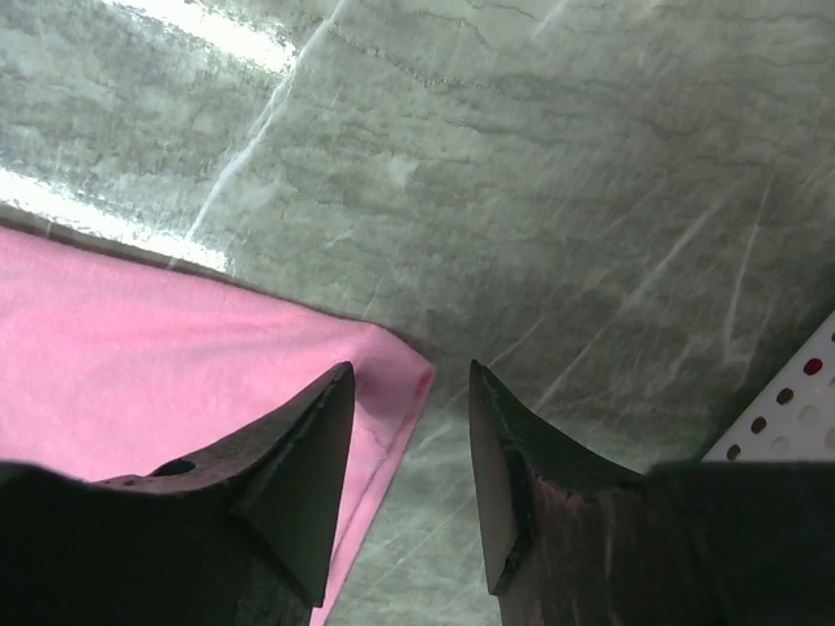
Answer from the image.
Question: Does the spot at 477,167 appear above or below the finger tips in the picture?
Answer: above

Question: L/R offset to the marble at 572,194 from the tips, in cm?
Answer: 4.5 to the right

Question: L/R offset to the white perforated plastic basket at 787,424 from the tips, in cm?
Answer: 10.3 to the right

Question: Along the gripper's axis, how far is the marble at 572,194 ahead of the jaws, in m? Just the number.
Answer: 0.034

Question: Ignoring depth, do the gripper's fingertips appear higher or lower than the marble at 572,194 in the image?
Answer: lower

